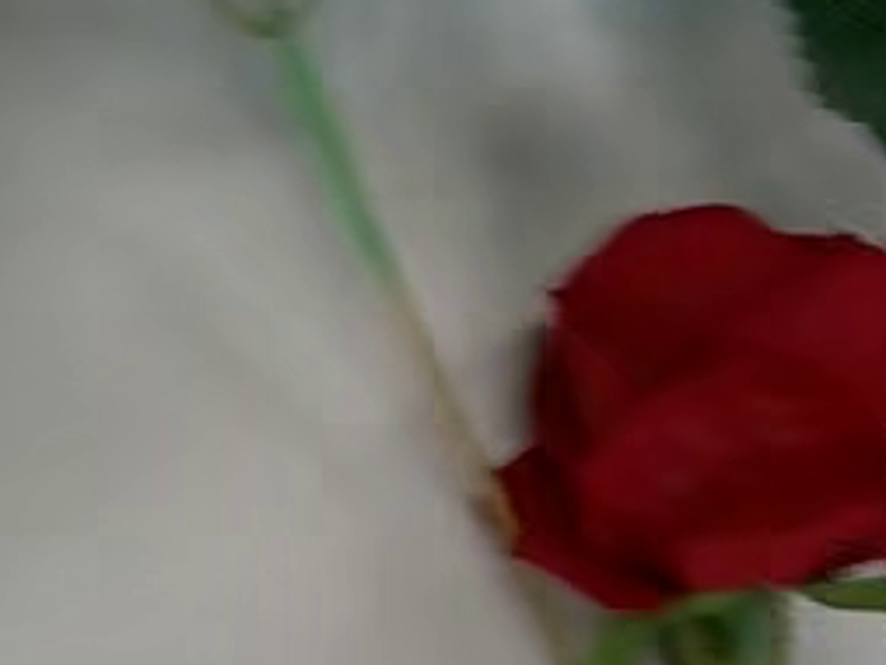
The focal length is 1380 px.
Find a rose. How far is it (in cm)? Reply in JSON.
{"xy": [684, 400], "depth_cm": 21.4}
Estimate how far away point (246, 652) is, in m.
0.228
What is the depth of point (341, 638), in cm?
23.7
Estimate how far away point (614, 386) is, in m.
0.224
